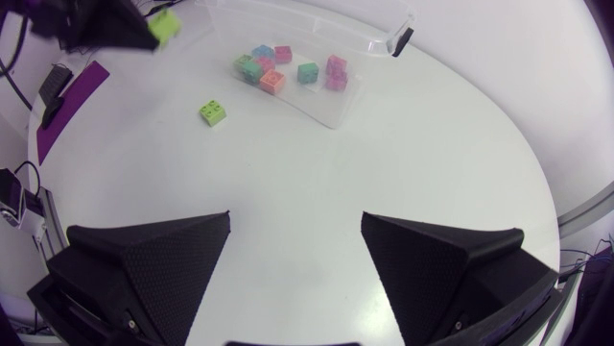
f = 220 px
what is distance between the surface at (143, 46) and the surface at (377, 194)
30.7 centimeters

Estimate the distance that separates the surface at (304, 56) and the surface at (397, 137).
20.1 centimeters

How much distance separates the camera from the surface at (413, 19)?
22.2 centimeters

Depth reading at the surface at (397, 137)?
33.0 centimeters

Guess how far the surface at (377, 194) is from the lens.
28.4 centimeters

At what distance from the camera does the surface at (430, 147) appear?
32.6 centimeters

